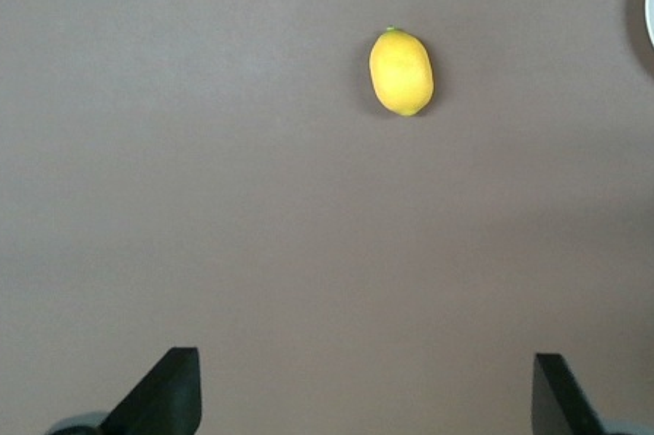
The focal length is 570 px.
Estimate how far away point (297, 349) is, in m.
0.670
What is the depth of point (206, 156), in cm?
63.8
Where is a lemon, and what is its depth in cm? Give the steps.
Location: (400, 64)
Edge pixels: (394, 29), (408, 115)
Apparent size = sqrt((408 - 394)^2 + (115 - 29)^2) = 87 px
Real size ≈ 8.8 cm
Depth = focal length * real size / apparent size = 570 * 8.8 / 87 = 57.7 cm
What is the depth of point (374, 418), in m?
0.680
